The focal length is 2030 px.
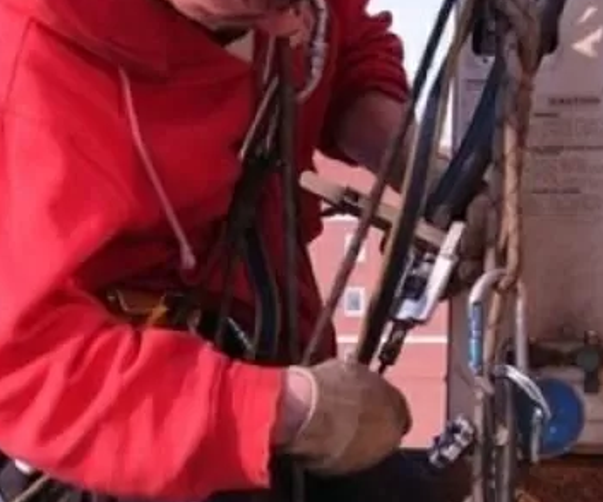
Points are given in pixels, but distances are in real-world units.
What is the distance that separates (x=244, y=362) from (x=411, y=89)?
1.05 ft

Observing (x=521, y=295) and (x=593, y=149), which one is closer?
(x=521, y=295)

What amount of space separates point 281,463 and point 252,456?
0.60 feet

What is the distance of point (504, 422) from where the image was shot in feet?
5.36

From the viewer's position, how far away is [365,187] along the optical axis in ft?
7.39

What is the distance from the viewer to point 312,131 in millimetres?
2090

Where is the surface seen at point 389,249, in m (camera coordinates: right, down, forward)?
(0.07, 0.00, 1.74)

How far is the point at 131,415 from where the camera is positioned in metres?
1.65

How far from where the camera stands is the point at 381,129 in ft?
6.96

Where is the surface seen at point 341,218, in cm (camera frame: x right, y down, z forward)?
(5, -4, 230)

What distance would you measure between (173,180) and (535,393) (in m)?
0.37

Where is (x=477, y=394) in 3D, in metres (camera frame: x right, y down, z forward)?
(0.14, 0.12, 1.65)

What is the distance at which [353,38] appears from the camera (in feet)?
7.10

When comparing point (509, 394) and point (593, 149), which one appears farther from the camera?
point (593, 149)

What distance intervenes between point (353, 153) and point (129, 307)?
432 mm

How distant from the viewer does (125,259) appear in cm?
181

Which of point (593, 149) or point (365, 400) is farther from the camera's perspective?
point (593, 149)

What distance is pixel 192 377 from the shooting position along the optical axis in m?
1.66

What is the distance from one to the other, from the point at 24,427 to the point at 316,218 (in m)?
0.55

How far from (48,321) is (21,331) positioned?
25mm

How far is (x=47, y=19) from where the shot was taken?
1713 mm
